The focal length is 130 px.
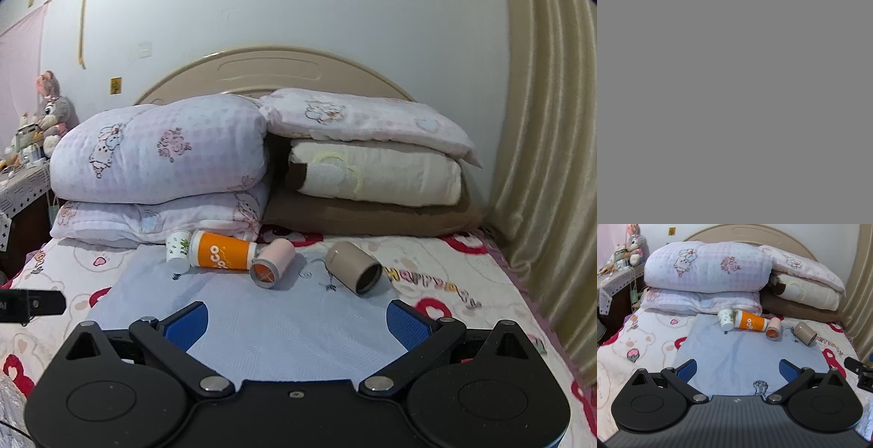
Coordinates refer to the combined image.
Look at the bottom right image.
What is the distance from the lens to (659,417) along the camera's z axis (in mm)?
40

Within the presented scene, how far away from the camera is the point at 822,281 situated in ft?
1.997

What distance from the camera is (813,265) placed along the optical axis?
617 mm

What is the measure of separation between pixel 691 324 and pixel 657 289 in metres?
0.265

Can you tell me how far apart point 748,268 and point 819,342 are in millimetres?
542

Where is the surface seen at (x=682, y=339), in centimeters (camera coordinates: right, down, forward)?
(-22.7, 3.8, 50.9)

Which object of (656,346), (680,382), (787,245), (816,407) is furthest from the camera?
(787,245)

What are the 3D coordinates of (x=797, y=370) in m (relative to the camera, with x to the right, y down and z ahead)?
(0.053, 0.035, 0.100)

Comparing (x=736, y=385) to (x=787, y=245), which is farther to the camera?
(x=787, y=245)

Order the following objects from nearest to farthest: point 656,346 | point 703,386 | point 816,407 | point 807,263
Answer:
point 816,407 < point 703,386 < point 656,346 < point 807,263

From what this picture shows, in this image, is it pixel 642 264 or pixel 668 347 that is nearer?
pixel 668 347

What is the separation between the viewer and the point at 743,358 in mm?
454

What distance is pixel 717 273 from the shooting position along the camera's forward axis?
1.634 feet

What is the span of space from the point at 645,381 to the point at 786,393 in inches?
3.77

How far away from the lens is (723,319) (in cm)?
54.1

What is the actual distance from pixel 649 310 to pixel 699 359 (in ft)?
1.484

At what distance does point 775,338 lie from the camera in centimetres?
53.7

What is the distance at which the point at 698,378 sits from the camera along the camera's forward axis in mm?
370

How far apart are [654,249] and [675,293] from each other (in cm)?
91.5

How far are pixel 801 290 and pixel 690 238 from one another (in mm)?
943

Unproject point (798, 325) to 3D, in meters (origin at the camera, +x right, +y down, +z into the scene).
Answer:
(0.294, -0.027, 0.559)

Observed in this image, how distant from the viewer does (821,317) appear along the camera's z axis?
724mm

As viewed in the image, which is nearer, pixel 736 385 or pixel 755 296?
pixel 736 385
